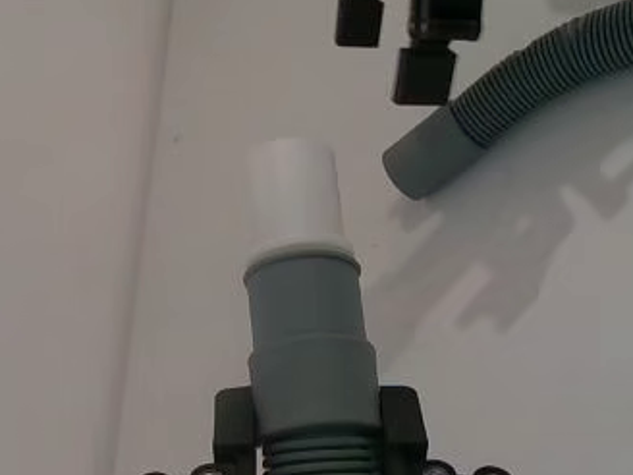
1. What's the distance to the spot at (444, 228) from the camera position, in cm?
Maybe 35.8 centimetres.
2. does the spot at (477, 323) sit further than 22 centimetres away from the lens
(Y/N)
Y.
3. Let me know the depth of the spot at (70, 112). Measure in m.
The camera is 0.667 metres from the spot at (70, 112).
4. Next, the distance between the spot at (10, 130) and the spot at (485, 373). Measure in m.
Close to 0.468 metres.
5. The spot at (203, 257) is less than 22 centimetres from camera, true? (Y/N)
N.
